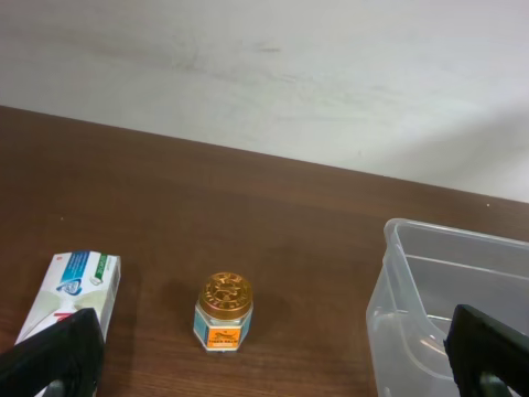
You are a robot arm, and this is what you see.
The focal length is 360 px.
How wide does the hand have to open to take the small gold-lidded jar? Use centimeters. 4 cm.
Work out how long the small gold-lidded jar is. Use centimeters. 6 cm.
